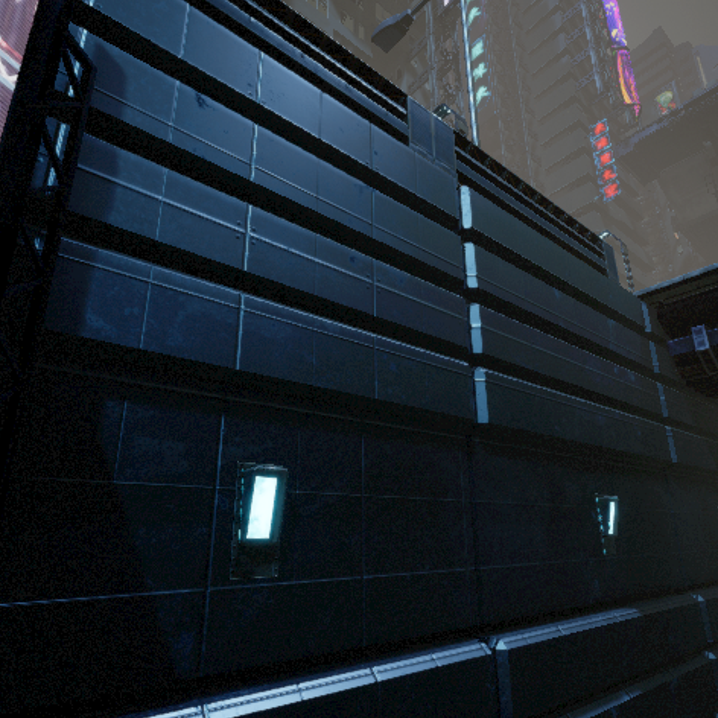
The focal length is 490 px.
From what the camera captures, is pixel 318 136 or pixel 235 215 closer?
pixel 235 215

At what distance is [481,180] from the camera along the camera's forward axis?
26.8ft

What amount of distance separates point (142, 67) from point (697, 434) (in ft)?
41.2

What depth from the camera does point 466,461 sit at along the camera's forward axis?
585 cm

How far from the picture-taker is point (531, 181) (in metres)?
45.7

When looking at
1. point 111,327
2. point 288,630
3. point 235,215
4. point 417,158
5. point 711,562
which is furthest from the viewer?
point 711,562

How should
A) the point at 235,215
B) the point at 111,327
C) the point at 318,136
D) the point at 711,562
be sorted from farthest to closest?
the point at 711,562 > the point at 318,136 > the point at 235,215 > the point at 111,327

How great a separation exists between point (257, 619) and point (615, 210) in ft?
169

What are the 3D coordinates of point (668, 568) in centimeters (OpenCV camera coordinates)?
(557, 377, 849)

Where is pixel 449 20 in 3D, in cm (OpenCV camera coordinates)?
(651, -2420, 3584)

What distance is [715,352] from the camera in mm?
10154

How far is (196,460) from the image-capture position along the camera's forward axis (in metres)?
3.85

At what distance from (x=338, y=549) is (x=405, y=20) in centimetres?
2063

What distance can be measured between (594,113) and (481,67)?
13648 mm

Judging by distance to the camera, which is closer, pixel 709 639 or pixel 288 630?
pixel 288 630

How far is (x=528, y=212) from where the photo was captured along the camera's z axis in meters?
8.96

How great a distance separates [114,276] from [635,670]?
26.5 feet

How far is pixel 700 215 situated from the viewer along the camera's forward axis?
5078 centimetres

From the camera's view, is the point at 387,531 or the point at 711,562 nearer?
the point at 387,531

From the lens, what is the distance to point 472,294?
6.65m

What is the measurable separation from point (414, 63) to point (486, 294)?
113 ft

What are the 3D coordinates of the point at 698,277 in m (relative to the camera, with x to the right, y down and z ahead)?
(7.09, -1.68, 10.09)

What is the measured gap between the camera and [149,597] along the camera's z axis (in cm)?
338
